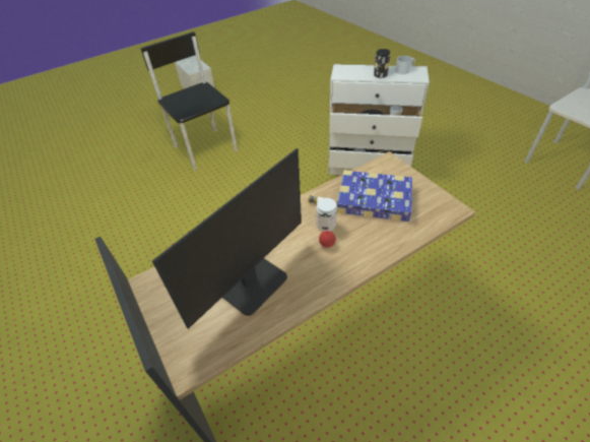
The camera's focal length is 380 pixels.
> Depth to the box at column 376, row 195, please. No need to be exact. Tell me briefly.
About 1.6 m.
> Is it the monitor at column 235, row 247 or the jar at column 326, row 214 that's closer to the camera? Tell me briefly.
The nearer one is the monitor.
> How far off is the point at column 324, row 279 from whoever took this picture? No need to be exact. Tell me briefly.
I'd say 1.4 m.
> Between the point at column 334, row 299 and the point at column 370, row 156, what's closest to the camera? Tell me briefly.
The point at column 334, row 299 sits closer.
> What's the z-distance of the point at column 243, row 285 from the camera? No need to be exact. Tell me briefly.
About 1.4 m from the camera.
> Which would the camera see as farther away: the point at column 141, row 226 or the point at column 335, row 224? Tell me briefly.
The point at column 141, row 226 is more distant.
